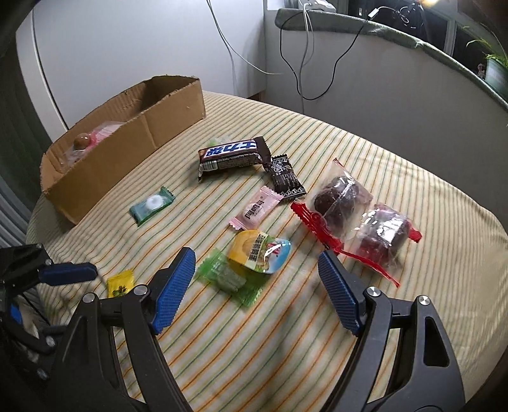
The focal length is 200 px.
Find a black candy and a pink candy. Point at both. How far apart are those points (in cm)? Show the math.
Black candy: pixel (286, 177), depth ~ 17.8 cm
Pink candy: pixel (257, 211), depth ~ 16.1 cm
Difference across the image ~ 4.0 cm
Depth difference = 17.8 - 16.1 = 1.7 cm
Total distance = sqrt(difference across the image**2 + depth difference**2) = sqrt(4.0**2 + 1.7**2) = 4.3 cm
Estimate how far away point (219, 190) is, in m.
0.184
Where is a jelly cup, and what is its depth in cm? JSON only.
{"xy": [262, 249], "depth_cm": 12.8}
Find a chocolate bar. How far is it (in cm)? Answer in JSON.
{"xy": [233, 154], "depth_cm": 18.6}
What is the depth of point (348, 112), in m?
0.504
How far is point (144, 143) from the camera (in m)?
0.206
